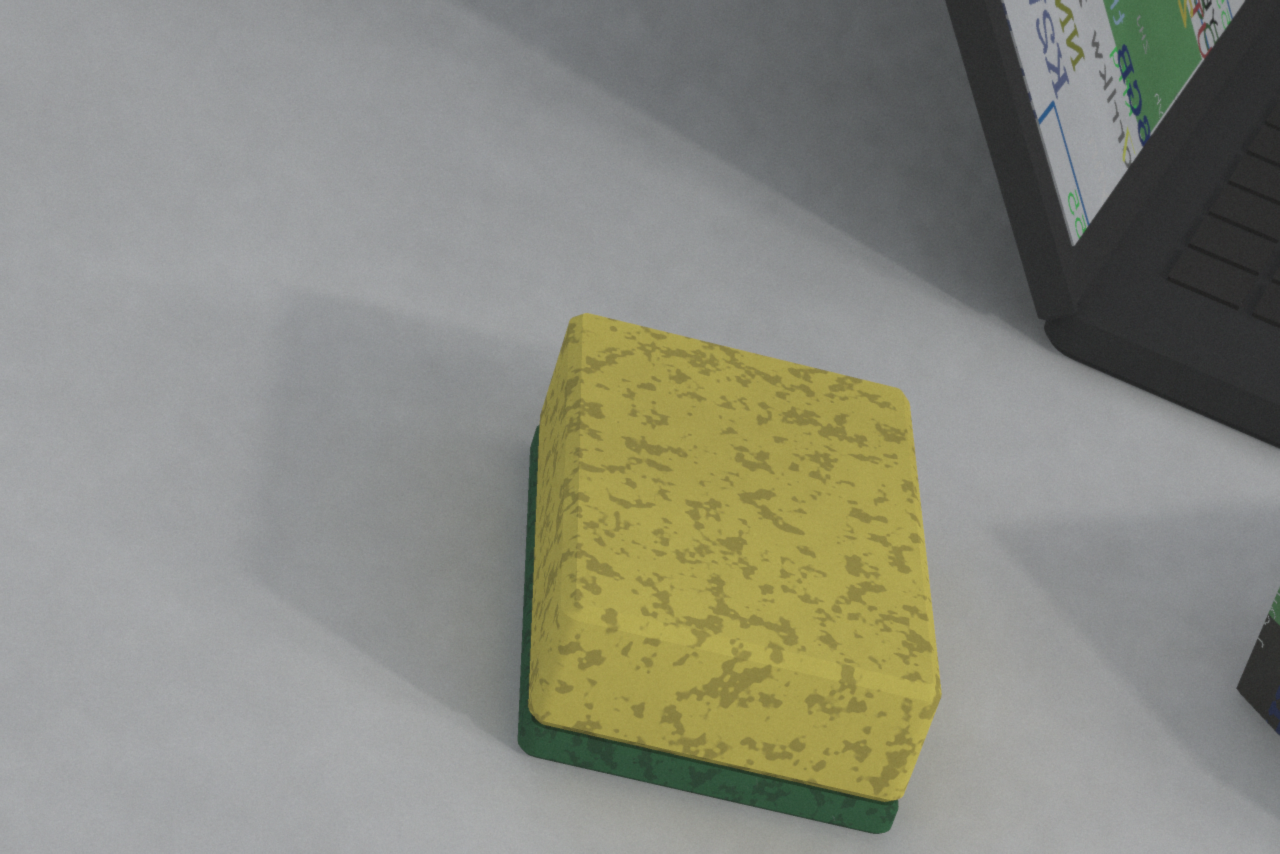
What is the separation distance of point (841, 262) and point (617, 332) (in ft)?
0.406

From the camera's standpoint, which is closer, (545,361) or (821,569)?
(821,569)

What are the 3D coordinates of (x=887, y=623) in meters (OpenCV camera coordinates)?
(0.041, 0.032, 0.681)

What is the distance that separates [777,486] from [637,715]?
58mm

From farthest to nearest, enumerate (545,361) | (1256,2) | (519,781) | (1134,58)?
(1256,2)
(1134,58)
(545,361)
(519,781)

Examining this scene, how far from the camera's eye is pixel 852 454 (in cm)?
72.5

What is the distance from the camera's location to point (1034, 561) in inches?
30.39

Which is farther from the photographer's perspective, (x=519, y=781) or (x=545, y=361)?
(x=545, y=361)

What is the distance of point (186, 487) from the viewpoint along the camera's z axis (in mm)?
714

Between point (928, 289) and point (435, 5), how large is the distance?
13.1cm

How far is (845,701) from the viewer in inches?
26.31

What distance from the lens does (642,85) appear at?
89.7cm

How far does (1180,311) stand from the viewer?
849 millimetres

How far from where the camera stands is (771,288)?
0.834 m

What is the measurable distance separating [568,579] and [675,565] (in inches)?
0.80

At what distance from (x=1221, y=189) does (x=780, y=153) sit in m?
0.098

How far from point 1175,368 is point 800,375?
121 millimetres

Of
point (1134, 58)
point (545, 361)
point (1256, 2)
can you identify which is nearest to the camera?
point (545, 361)

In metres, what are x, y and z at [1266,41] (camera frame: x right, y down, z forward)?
(0.148, -0.091, 0.981)

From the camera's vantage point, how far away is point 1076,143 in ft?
2.795

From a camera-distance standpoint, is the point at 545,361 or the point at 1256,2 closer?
the point at 545,361

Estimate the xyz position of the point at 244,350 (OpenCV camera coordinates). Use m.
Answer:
(-0.072, -0.014, 0.758)

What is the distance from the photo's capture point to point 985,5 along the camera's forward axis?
81.7cm
